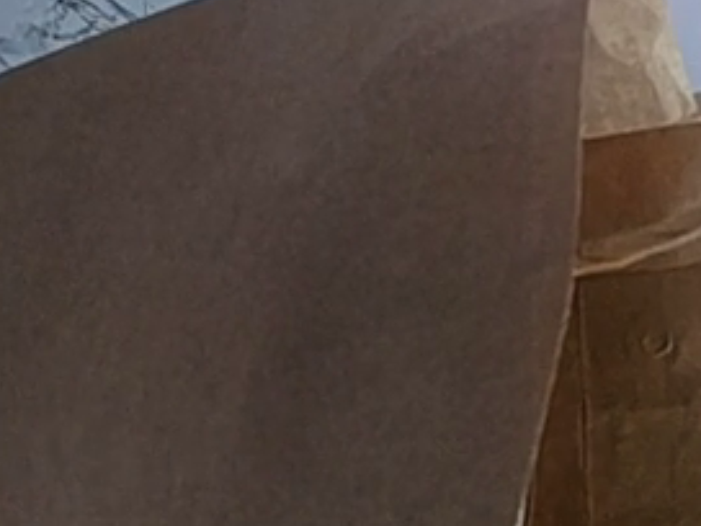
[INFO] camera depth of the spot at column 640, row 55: 16.9 cm
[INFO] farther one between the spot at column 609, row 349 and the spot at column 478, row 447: The spot at column 609, row 349
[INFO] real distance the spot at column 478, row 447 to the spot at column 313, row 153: 5.9 cm
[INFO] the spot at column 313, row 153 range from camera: 14.3 cm
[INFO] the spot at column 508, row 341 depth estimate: 10.9 cm
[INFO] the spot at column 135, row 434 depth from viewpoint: 14.2 cm
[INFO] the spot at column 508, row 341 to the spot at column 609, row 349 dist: 11.9 cm
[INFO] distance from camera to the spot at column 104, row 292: 16.0 cm
